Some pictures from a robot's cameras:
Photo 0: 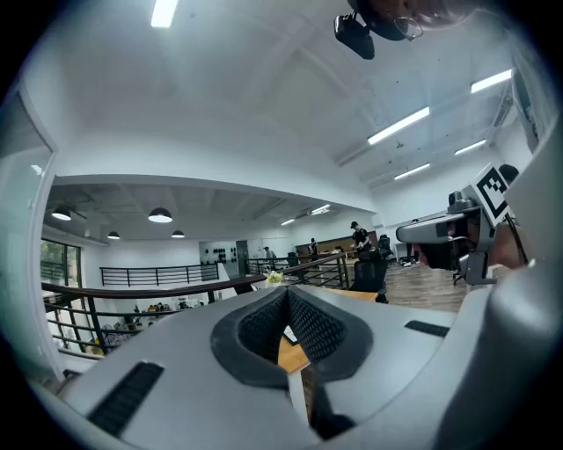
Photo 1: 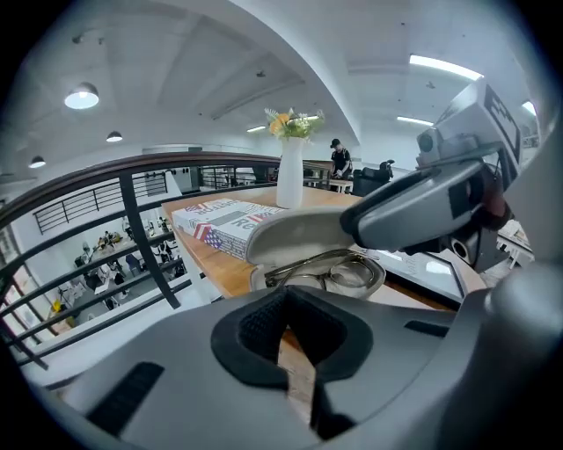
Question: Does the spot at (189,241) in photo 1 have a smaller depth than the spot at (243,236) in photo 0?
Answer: yes

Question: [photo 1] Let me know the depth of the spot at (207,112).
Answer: ~4.3 meters

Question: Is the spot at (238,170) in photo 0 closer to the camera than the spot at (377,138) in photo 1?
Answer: yes

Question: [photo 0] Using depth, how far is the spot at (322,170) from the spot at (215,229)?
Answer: ~5.9 meters

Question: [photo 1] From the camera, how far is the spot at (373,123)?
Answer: ~4.0 meters

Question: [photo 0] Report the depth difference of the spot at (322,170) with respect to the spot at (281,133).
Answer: ~0.5 meters

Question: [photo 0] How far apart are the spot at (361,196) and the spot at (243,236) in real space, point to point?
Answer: ~6.2 meters

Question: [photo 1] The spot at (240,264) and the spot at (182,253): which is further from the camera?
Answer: the spot at (182,253)

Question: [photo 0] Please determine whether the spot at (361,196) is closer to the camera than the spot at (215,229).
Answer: yes

